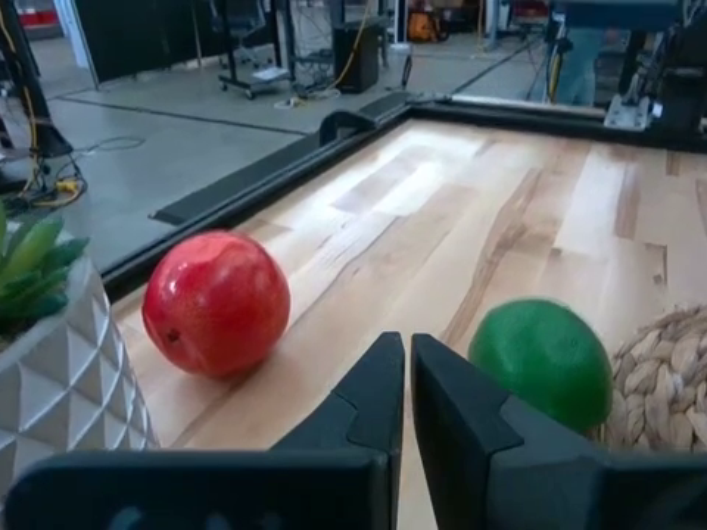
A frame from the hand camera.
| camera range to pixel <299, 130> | 372.1 cm |
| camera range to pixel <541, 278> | 36.8 cm |
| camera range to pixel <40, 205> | 279.1 cm |
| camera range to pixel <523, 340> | 21.6 cm |
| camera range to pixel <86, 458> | 3.5 cm |
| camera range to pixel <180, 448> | 23.8 cm |
